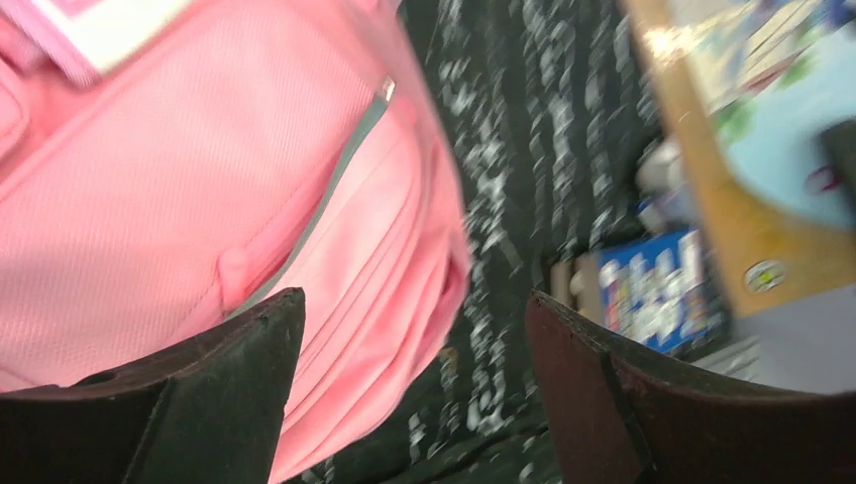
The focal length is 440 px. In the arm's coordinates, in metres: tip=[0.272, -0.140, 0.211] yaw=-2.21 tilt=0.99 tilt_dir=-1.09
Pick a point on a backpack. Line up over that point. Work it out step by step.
Backpack: pixel (227, 163)
Going straight down, the gripper lands at: (309, 275)
Offset right in the image ≈ -0.040 m
Offset up in the image ≈ 0.057 m
Image right, in the arm's axes = (cos(yaw), sin(yaw)) = (cos(-2.21), sin(-2.21)) = (-0.597, -0.803)
Image up, in the arm's axes = (-sin(yaw), cos(yaw)) = (0.803, -0.597)
Move = offset right × image right + offset up × image up = -0.040 × (-0.597, -0.803) + 0.057 × (0.803, -0.597) = (0.070, -0.002) m
Goal = tip + move = (0.272, -0.140) + (0.070, -0.002) = (0.342, -0.142) m
Distance to move = √(0.070² + (-0.002)²) = 0.070 m
Lined up already (within 0.02 m)? 0.070 ≥ 0.02, so no
